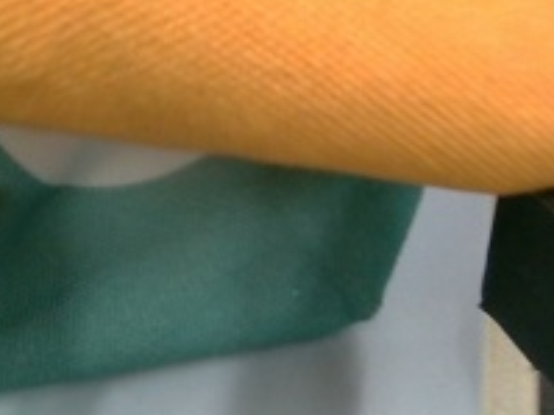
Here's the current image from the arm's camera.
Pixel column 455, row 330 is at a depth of 5.9 inches.
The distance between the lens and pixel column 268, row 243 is 4.9 inches.
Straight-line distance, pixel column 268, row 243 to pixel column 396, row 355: 1.7 inches.
